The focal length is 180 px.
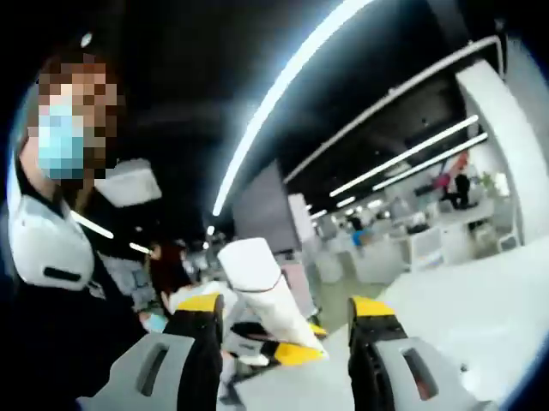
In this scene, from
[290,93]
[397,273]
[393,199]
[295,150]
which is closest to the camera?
[290,93]

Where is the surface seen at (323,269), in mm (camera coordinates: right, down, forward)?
(823, 1177, 3753)

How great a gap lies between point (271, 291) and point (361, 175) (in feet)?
17.282

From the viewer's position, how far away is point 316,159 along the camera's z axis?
3725 millimetres

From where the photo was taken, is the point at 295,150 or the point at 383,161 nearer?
the point at 295,150

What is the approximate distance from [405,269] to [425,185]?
3170 mm

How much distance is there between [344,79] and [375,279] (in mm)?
3092

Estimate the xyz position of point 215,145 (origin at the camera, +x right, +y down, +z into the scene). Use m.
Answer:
(-1.033, -1.021, 2.417)

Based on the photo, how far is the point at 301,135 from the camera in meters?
2.887

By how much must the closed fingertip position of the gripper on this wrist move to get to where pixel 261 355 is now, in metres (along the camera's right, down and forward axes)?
(-0.043, 0.126, 0.053)

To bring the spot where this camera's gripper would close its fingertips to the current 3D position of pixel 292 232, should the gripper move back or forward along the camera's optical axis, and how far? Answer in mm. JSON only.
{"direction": "forward", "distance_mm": 507}

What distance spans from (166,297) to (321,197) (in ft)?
16.343

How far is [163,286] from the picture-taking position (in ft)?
3.957

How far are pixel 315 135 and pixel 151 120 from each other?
2.587 meters

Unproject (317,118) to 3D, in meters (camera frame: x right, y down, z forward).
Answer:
(0.504, -1.513, 2.543)

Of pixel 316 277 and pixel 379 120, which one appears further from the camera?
pixel 316 277

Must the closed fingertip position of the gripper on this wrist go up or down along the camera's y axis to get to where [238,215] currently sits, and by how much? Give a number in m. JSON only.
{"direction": "up", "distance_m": 0.052}

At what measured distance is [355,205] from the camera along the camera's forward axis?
16.870 ft

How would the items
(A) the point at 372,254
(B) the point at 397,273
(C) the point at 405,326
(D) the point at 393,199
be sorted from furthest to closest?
(D) the point at 393,199, (A) the point at 372,254, (B) the point at 397,273, (C) the point at 405,326

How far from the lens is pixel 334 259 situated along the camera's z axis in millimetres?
3621

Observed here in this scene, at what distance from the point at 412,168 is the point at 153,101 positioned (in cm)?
587.8

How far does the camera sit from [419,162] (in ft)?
13.267

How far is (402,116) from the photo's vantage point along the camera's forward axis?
2543 millimetres

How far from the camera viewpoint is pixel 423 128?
9.556 feet

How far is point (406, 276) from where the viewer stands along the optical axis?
940 mm

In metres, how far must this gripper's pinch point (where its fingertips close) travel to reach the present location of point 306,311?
0.709

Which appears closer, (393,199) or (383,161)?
(383,161)
